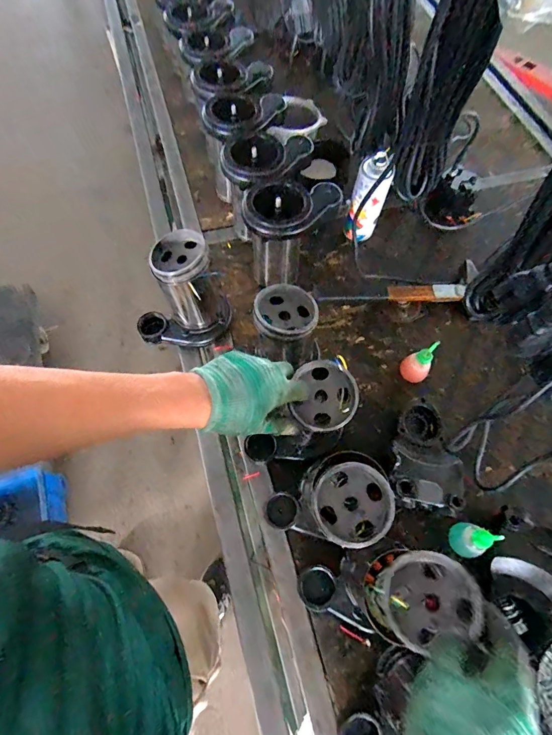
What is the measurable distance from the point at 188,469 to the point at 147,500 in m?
0.178

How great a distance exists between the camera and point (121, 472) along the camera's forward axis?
4.705 ft

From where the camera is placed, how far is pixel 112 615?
383mm

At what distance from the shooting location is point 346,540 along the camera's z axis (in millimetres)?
436

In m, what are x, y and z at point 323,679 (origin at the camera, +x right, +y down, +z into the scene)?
(0.064, 0.427, 0.533)

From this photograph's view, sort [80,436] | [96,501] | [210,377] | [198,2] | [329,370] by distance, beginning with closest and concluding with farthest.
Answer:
[80,436], [210,377], [329,370], [198,2], [96,501]

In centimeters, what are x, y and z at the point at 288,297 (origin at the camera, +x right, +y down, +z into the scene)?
(1.9, -10.2, 57.2)

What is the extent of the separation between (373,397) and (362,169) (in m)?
0.428

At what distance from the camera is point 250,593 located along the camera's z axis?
0.586m

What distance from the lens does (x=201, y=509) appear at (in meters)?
1.396

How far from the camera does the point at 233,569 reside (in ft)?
1.946

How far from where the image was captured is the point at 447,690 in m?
0.295

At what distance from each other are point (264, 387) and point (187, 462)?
1.116 meters

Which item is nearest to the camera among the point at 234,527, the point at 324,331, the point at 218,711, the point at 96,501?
the point at 234,527

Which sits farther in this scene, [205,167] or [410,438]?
[205,167]

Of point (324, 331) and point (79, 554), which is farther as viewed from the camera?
point (324, 331)

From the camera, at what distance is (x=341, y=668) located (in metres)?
0.528

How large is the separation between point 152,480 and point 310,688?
1.026m

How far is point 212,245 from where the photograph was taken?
85.7 cm

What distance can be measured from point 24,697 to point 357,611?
424 millimetres

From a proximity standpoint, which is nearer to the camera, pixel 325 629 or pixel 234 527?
pixel 325 629

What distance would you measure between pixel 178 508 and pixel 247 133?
3.923ft

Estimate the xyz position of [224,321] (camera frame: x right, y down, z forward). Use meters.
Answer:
(-0.095, -0.085, 0.722)
